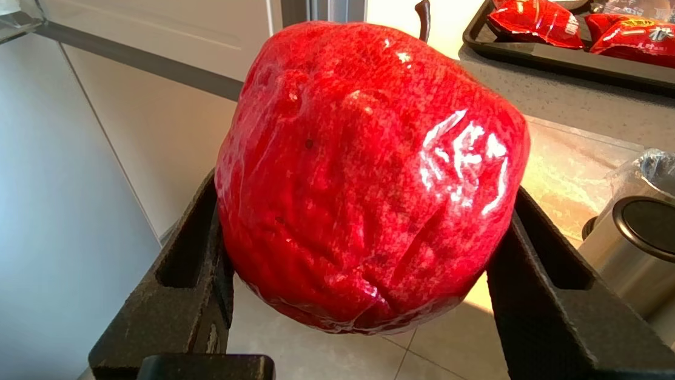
<question>So which is further, the spot at x=484, y=65 or the spot at x=308, y=348? Use a full sentence.</question>
<answer>Between the spot at x=308, y=348 and the spot at x=484, y=65, the one that lies farther from the camera is the spot at x=308, y=348.</answer>
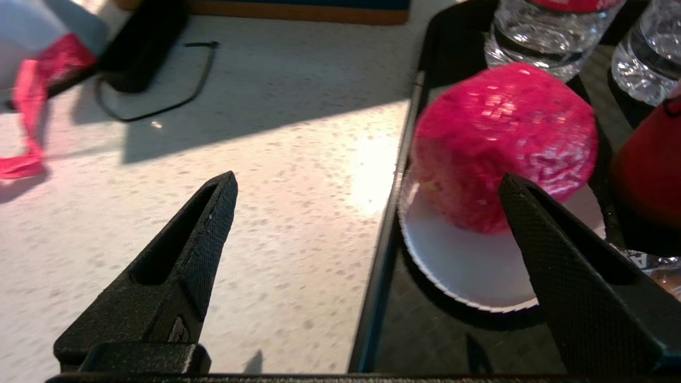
<question>So which is further, the spot at x=99, y=131 or the small white paper plate at x=468, y=266? Use a full sentence.</question>
<answer>Between the small white paper plate at x=468, y=266 and the spot at x=99, y=131, the one that lies farther from the camera is the spot at x=99, y=131.</answer>
